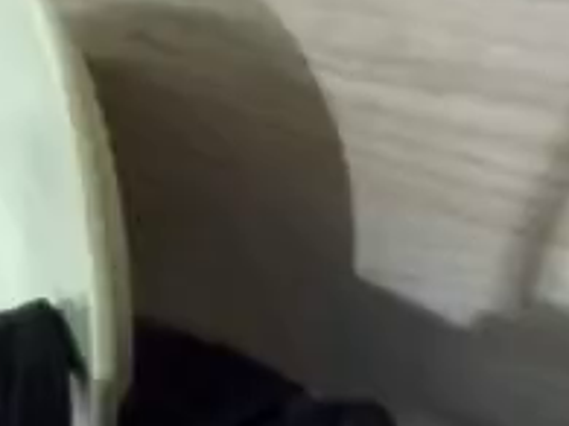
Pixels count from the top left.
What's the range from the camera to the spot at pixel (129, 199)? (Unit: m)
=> 0.232
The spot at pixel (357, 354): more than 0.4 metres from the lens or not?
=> No
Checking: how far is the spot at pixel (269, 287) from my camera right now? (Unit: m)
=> 0.216
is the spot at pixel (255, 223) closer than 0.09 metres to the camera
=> No
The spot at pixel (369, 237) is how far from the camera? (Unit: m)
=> 0.201
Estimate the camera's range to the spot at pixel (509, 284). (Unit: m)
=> 0.189
